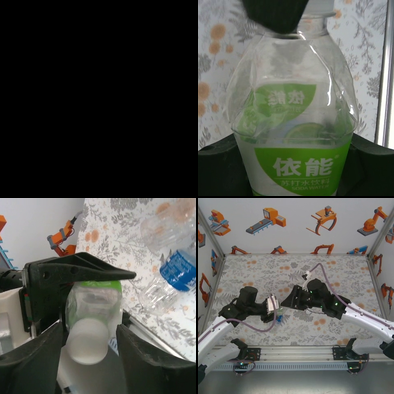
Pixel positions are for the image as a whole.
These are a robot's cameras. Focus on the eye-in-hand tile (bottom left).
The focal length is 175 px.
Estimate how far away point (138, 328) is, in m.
0.446
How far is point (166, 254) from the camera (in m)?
0.364
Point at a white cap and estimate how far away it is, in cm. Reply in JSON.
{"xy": [86, 340], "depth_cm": 12.8}
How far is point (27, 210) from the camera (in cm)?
57.0
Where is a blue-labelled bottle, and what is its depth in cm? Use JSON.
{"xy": [182, 271], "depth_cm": 28.1}
